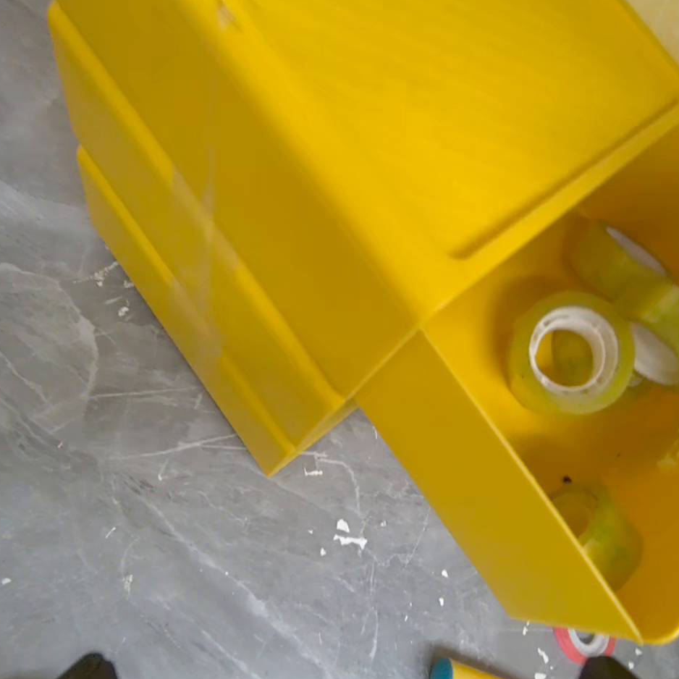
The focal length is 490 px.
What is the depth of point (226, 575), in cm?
30.2
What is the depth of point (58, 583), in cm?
27.2
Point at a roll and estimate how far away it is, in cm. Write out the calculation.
Pixel: (594, 347)
Edges: (571, 292), (571, 414)
Size in the image = 414 - 292 = 122 px
True size ~ 4.9 cm
Distance from the camera = focal length * true size / size in the image = 490 * 4.9 / 122 = 19.7 cm
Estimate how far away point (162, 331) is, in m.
0.333
